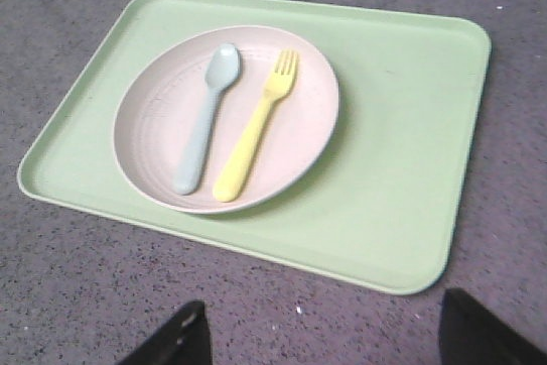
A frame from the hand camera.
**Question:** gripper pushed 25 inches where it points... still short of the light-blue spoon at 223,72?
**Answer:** No.

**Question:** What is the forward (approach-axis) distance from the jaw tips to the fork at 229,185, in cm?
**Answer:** 28.5 centimetres.

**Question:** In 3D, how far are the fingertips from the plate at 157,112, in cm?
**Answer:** 40.6 centimetres.

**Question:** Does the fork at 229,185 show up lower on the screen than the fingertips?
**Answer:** No.

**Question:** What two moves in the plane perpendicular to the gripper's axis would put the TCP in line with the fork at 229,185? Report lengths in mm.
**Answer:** Left by 79 millimetres, down by 63 millimetres.

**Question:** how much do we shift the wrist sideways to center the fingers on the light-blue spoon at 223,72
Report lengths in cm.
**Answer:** Left by 9.9 centimetres.

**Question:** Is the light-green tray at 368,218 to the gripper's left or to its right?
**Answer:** Right.

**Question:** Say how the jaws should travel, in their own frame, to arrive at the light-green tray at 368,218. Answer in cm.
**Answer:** Right by 3.3 centimetres, down by 7.9 centimetres, forward by 25.3 centimetres.

